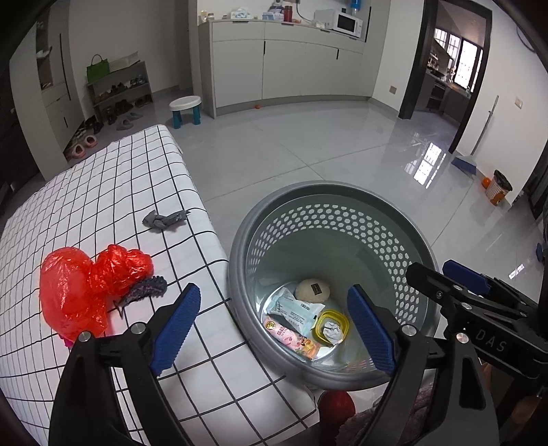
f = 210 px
* **distance camera to pixel (x=137, y=154):** 14.8in.
* **pixel (x=149, y=369) depth value:** 1.8in.
* **farther target (pixel (x=265, y=105), pixel (x=208, y=174)):** Pixel (x=265, y=105).
* **distance camera to pixel (x=310, y=160):** 45.3in.
* **camera depth of pixel (x=429, y=149):** 59.9in.
